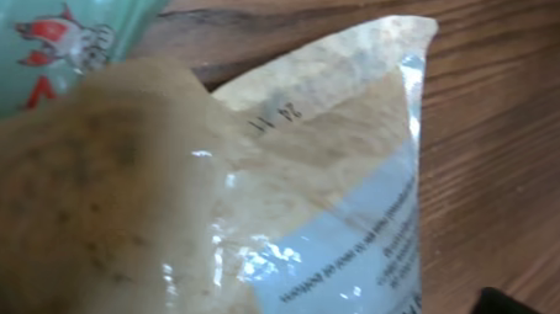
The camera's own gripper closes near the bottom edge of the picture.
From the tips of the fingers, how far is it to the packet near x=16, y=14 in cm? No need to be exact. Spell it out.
Eight centimetres.
